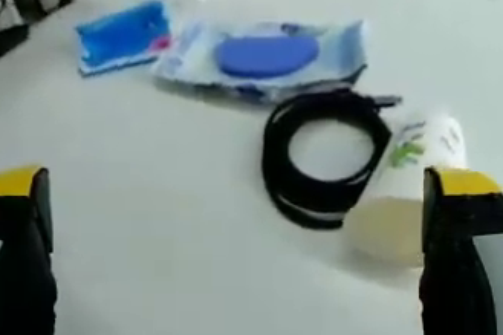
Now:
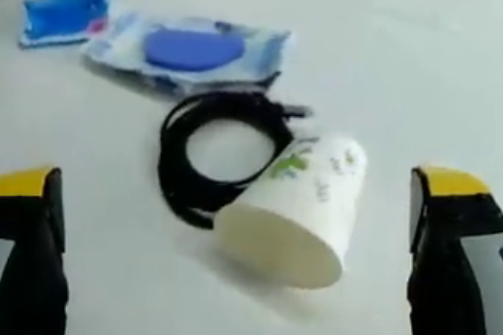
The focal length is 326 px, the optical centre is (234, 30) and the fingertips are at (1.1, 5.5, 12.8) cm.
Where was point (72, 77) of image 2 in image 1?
[147, 98]
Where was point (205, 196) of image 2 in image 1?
[319, 198]
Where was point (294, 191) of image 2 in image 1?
[421, 176]
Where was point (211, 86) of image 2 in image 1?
[297, 89]
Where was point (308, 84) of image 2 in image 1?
[385, 72]
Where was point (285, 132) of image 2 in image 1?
[380, 123]
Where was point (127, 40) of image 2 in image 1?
[197, 54]
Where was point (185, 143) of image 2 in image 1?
[287, 148]
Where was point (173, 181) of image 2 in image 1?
[283, 188]
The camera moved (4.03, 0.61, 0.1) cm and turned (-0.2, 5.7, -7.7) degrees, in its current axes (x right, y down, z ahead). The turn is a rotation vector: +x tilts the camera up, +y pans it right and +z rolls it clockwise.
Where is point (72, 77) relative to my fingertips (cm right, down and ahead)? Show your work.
Match in image 1: (147, 98)
Lens distortion: too large to triangulate
Depth ≈ 31.1 cm
Right of the camera ≈ -17.1 cm
Down from the camera ≈ 5.0 cm
From the fingertips = (right, down, depth) - fingertips = (-17.1, 5.0, 31.1) - (1.1, 5.5, 12.8) = (-18.2, -0.5, 18.3) cm
Between the fingers? no
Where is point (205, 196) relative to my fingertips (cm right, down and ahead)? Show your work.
Match in image 1: (319, 198)
Lens distortion: too large to triangulate
Depth ≈ 19.1 cm
Right of the camera ≈ -1.9 cm
Down from the camera ≈ 10.8 cm
From the fingertips = (right, down, depth) - fingertips = (-1.9, 10.8, 19.1) - (1.1, 5.5, 12.8) = (-3.0, 5.3, 6.3) cm
Between the fingers? no
